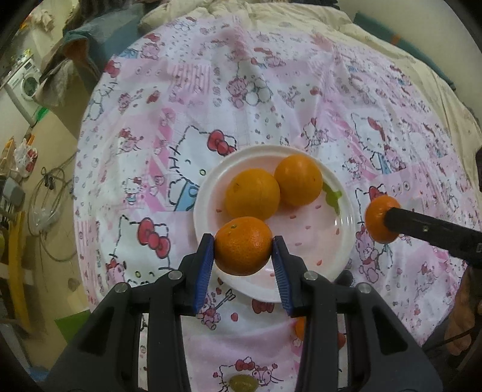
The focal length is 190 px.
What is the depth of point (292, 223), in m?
0.229
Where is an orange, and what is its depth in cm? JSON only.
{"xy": [243, 241], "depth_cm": 11.1}
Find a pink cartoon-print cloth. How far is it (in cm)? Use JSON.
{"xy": [196, 91], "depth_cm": 29.5}
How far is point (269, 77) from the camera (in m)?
0.336
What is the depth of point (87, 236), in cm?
20.9
